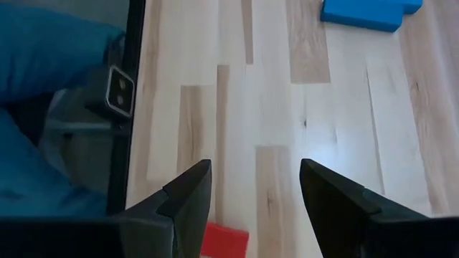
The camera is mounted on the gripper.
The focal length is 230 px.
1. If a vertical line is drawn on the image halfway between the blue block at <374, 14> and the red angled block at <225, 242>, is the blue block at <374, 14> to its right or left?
Right
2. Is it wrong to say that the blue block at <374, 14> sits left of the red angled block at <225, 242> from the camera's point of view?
Yes
